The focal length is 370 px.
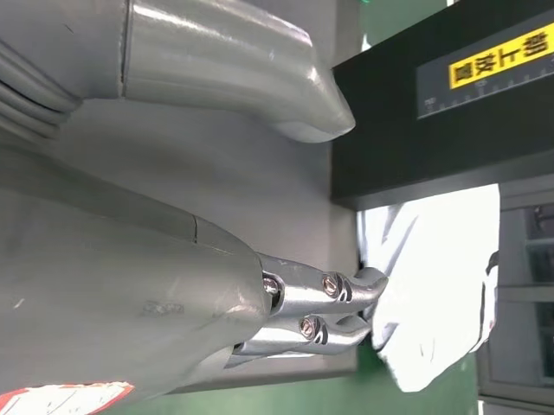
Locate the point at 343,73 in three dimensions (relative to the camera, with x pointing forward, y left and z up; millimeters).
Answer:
(382, -69, 138)

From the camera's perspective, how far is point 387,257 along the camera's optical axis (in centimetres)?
37.2

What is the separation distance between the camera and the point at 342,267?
353 mm

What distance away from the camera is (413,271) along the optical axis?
1.206ft

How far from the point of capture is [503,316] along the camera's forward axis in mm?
2562

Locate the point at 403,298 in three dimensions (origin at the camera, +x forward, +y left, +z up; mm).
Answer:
(368, -129, -93)

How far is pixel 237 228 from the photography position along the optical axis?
0.916 feet

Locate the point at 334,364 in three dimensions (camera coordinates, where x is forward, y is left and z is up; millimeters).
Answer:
(327, -52, -140)

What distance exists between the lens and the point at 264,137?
31.1 centimetres

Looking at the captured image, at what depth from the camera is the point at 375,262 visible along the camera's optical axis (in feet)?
1.237

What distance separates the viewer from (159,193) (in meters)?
0.243

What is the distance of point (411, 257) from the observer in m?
0.366
